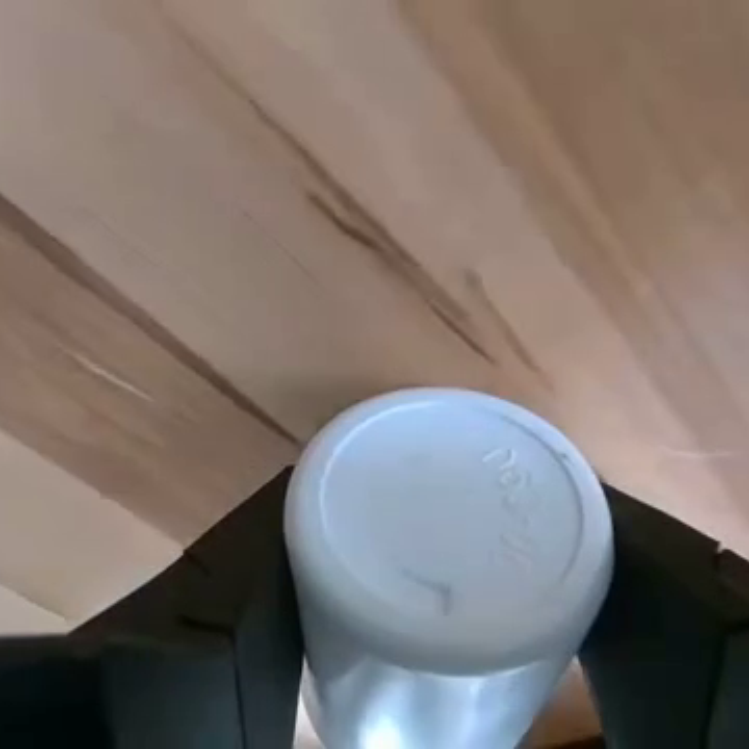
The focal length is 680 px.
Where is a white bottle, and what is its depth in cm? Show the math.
Position in the image: (446, 521)
Endpoints: (294, 569), (610, 569)
Apparent size = 610 − 294 = 316 px
True size ≈ 3.6 cm
Distance from the camera = focal length × true size ÷ apparent size = 680 × 3.6 ÷ 316 = 7.7 cm
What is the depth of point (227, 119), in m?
0.086
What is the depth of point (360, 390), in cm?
11.6
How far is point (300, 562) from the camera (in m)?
0.077
